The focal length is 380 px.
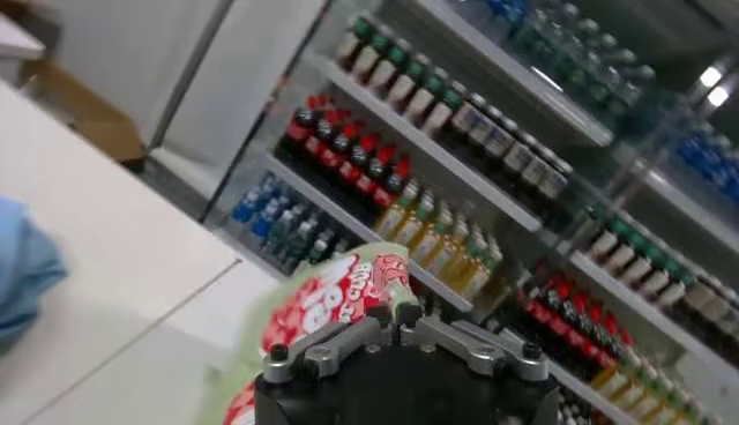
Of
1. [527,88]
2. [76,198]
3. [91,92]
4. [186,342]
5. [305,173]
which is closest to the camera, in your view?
[186,342]

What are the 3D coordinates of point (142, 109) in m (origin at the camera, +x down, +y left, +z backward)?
(-0.574, 1.190, -1.980)

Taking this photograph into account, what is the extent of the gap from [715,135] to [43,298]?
1656mm

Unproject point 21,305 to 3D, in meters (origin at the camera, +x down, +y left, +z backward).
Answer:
(0.078, 0.314, -0.340)

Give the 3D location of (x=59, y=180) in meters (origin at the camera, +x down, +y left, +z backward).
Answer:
(-0.049, 0.403, -0.490)

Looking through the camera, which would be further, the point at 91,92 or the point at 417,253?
the point at 91,92

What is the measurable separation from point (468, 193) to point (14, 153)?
4.473ft

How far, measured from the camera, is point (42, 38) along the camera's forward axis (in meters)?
1.946

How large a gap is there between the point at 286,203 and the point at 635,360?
1.360 metres

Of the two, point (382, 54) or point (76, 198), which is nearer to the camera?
point (76, 198)

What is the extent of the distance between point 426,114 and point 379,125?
313 millimetres

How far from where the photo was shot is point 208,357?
0.419 metres

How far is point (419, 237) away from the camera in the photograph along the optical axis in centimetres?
130.3

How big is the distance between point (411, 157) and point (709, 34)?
96.1cm

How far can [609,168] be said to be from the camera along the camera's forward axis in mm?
1116

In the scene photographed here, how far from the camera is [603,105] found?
3.940ft

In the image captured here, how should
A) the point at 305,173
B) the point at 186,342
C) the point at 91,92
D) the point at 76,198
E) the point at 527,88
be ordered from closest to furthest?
1. the point at 186,342
2. the point at 76,198
3. the point at 527,88
4. the point at 305,173
5. the point at 91,92

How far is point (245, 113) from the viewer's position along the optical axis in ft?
6.235

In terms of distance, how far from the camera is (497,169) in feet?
4.112

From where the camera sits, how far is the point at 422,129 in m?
1.243

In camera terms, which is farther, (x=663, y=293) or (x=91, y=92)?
(x=91, y=92)

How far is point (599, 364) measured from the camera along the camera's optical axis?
134.5 cm

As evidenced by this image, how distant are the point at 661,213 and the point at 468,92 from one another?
90.9 cm
